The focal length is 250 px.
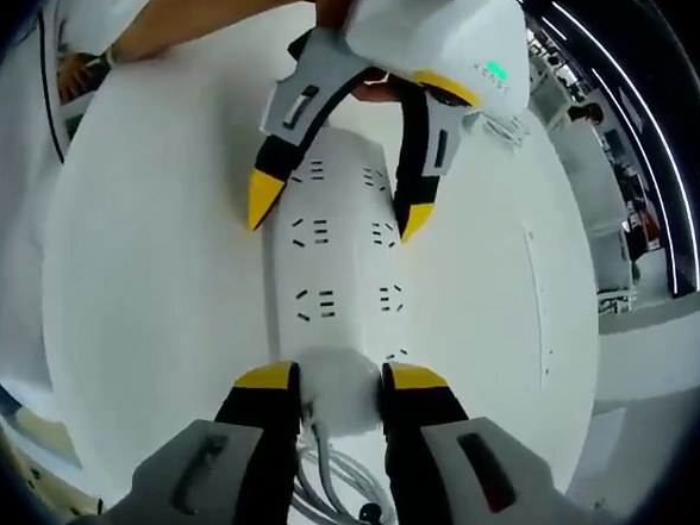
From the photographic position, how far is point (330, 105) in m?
0.107

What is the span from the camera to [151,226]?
13.7 centimetres

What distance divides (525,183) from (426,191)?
1.220 ft

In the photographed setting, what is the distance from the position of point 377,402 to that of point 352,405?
0.038ft

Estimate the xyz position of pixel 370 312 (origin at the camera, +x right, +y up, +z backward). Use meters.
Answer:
(0.013, -0.030, -0.148)

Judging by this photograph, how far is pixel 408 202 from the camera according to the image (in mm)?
165

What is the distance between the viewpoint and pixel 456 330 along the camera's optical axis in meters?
0.223

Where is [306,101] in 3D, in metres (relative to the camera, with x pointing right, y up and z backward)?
(-0.021, 0.078, -0.103)

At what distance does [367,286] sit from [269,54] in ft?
0.948

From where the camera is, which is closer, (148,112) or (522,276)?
(148,112)

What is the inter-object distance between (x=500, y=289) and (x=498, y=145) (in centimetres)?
27.6

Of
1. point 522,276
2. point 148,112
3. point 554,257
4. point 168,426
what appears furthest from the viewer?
point 554,257

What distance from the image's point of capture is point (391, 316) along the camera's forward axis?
0.157 meters

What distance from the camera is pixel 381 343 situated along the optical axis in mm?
148

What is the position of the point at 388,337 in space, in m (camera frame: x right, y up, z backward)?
(0.025, -0.047, -0.152)

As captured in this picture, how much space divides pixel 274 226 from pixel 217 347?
0.090 meters

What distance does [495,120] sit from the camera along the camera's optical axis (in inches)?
12.97

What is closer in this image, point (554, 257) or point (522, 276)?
point (522, 276)

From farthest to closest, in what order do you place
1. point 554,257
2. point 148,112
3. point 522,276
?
point 554,257, point 522,276, point 148,112

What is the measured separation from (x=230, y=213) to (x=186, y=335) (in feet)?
0.297

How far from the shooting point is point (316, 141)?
6.70 inches

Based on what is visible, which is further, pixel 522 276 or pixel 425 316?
pixel 522 276

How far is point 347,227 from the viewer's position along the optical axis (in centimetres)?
15.7
